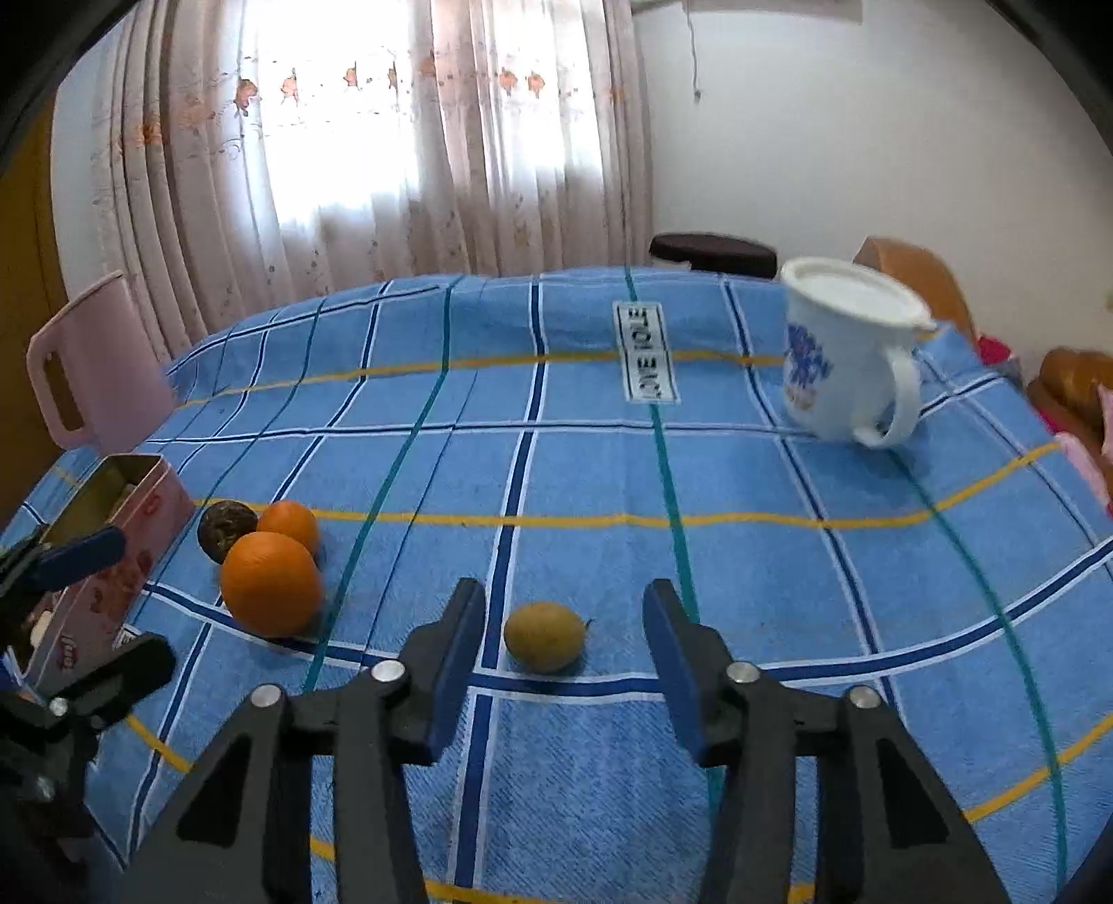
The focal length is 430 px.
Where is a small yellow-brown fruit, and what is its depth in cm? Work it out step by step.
Location: (543, 635)
Edges: (503, 638), (586, 638)
Size in the image = 586 − 503 = 83 px
True size ≈ 2.8 cm
Depth = focal length × true size / size in the image = 430 × 2.8 / 83 = 14.5 cm
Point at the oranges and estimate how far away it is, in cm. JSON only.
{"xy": [272, 583], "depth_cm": 13.6}
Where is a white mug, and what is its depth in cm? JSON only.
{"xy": [846, 362], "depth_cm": 19.2}
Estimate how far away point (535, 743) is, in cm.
12.0
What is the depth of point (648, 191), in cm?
189.9
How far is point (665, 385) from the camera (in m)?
0.288
